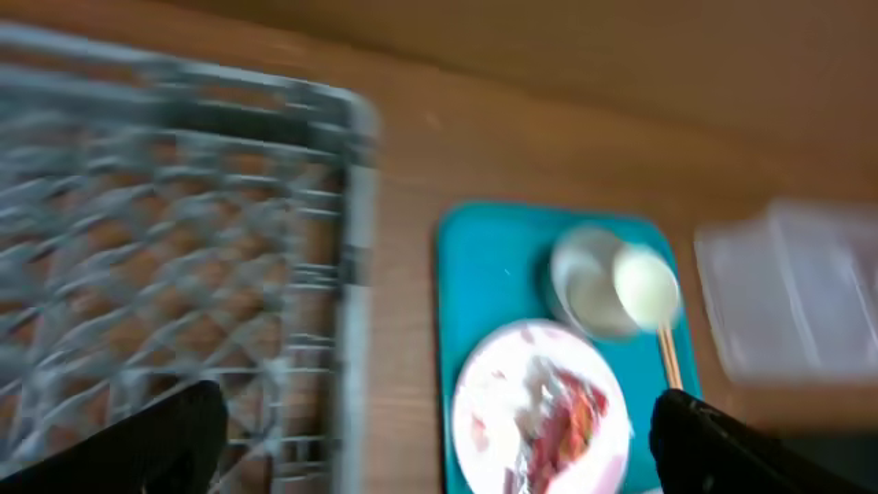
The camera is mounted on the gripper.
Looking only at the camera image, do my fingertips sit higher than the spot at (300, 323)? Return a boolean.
False
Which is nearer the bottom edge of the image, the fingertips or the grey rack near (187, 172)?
The fingertips
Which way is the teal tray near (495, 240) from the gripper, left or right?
right
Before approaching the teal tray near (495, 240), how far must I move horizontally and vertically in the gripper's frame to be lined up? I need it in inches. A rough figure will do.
2 right; 5 down
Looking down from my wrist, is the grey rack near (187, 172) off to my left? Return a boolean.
True
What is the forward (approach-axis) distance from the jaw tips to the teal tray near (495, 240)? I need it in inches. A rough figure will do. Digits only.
15
